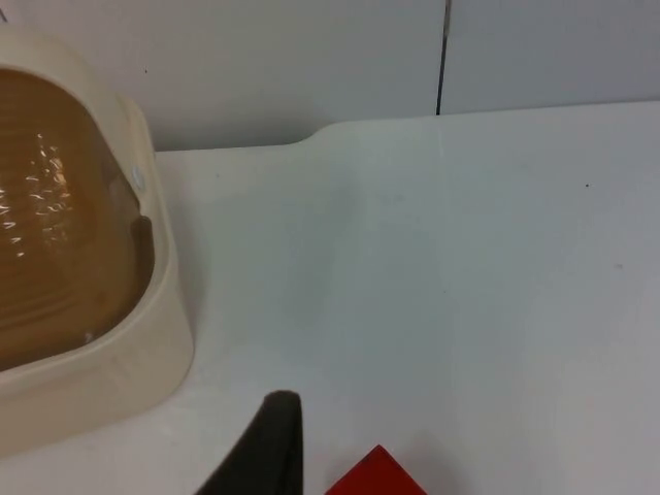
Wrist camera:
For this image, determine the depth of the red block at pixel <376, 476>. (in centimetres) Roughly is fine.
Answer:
41cm
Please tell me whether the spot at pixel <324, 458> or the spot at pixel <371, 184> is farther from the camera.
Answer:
the spot at pixel <371, 184>
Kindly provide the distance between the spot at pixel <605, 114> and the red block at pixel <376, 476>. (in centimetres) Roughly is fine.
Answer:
46cm
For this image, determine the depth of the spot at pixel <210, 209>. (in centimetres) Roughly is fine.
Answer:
62cm
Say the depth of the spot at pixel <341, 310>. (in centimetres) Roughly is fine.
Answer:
54cm
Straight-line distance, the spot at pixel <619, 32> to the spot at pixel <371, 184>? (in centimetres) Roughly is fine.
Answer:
27cm
